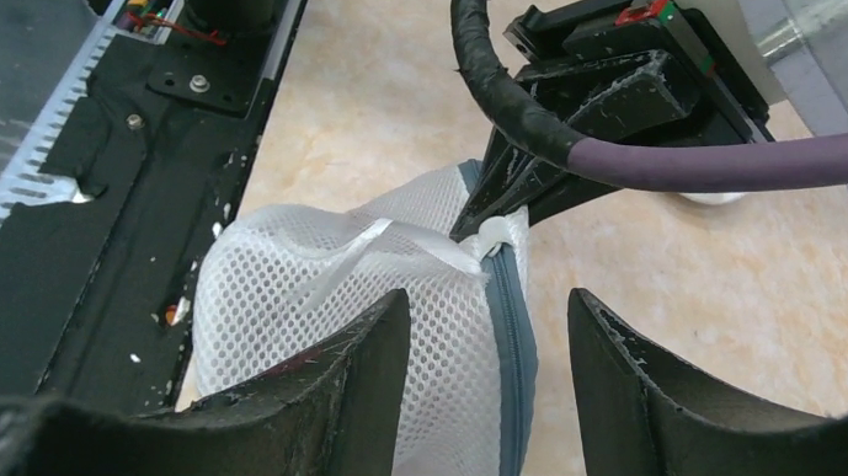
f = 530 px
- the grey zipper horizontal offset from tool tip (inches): 0.3 right
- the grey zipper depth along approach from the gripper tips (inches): 0.5
